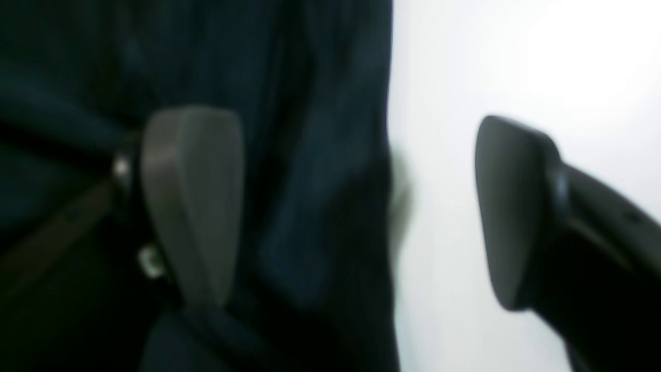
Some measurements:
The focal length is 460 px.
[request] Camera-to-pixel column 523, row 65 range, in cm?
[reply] 13.5
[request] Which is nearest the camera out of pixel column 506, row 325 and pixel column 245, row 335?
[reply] pixel column 245, row 335
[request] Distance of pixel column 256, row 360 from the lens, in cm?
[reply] 12.1
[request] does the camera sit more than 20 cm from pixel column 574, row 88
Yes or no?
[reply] no
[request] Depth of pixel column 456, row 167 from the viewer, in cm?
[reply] 13.6
